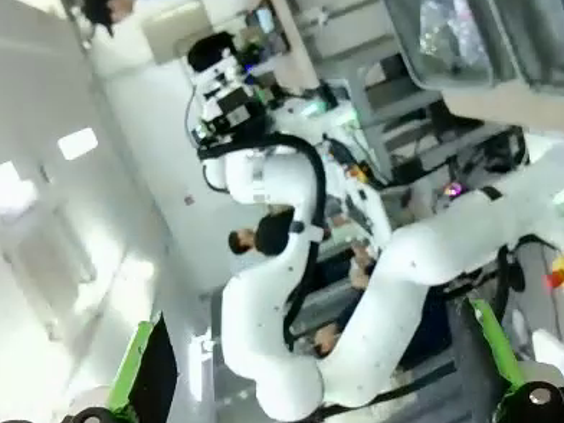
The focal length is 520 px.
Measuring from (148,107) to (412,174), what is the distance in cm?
431.1

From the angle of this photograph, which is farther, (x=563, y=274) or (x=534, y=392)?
(x=563, y=274)

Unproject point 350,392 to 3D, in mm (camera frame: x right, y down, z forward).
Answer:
(115, 309, 859)

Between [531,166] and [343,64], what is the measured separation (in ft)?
4.844

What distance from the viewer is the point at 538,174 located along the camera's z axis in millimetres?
881

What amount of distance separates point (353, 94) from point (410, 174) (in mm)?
528

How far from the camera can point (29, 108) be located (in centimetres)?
375.5

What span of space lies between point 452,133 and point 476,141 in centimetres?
14.0

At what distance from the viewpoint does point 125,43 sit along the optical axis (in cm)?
591.9

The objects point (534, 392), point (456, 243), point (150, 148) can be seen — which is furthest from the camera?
point (150, 148)

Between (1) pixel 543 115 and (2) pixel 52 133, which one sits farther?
(2) pixel 52 133

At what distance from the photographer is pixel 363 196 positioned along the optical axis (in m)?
2.619

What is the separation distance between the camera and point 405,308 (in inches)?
34.61

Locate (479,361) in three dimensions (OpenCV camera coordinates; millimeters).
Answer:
(45, 35, 112)

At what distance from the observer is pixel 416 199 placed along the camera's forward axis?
2.554 metres

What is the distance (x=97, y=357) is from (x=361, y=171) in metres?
1.976

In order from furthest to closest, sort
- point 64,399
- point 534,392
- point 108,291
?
1. point 108,291
2. point 64,399
3. point 534,392

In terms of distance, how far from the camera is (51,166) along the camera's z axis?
371.6cm

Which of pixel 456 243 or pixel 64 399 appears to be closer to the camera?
pixel 456 243

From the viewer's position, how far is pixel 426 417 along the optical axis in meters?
3.713

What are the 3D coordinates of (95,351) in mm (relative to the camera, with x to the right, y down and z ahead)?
(-1174, 892, 3110)

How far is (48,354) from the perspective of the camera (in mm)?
2565

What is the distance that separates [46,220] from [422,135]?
7.994ft
